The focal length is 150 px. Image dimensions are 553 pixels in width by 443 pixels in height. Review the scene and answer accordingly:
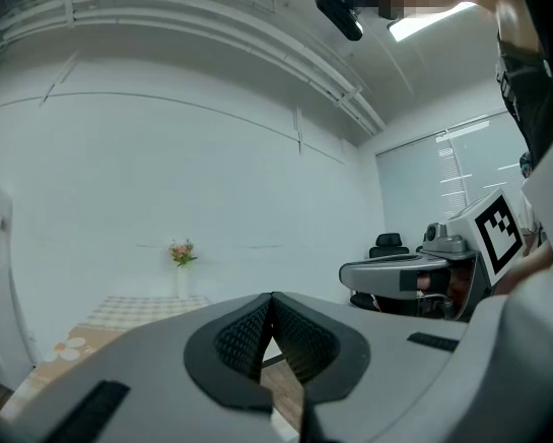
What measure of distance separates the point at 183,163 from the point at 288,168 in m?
0.862

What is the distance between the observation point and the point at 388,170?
6.018 feet

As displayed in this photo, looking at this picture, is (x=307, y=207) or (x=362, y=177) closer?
(x=307, y=207)

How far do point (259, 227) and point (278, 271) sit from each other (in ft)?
1.253

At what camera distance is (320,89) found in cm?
129.5

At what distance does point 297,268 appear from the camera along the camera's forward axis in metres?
1.273

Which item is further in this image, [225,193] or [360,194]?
[360,194]

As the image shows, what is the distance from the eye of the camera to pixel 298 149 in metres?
1.439

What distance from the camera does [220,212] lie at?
3.157ft

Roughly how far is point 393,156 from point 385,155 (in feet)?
0.400

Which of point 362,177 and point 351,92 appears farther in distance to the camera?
point 362,177

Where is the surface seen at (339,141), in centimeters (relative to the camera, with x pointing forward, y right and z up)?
(194.6, 88.9, 110.6)

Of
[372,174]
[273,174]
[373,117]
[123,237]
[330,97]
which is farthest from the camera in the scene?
[372,174]

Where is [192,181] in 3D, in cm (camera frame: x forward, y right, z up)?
(87.1, -52.8, 25.4)

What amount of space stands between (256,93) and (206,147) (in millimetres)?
846

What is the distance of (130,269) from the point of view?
2.042 feet

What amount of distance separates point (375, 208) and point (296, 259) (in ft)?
4.924

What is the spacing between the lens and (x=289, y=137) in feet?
4.575

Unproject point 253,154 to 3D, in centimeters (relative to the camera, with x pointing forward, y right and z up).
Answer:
(114.2, -17.9, 52.4)

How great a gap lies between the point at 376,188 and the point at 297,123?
4.620ft

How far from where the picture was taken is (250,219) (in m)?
1.078

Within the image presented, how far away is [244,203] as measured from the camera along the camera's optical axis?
106.2 centimetres

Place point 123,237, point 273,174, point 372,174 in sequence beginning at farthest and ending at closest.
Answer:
point 372,174 > point 273,174 > point 123,237
